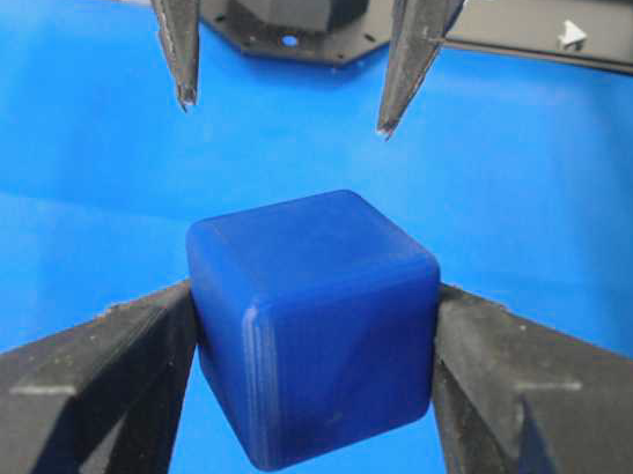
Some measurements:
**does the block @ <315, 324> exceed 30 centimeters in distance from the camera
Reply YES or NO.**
NO

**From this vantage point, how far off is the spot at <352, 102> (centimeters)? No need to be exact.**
Around 62 centimeters.

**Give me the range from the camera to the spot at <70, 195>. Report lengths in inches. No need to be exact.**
The camera is 21 inches from the spot at <70, 195>.

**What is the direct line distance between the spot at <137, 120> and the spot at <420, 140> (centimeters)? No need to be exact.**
I'd say 22 centimeters.

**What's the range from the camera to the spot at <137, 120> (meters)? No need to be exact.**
About 0.57 meters from the camera.

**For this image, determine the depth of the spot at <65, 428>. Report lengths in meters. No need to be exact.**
Maybe 0.09 meters.

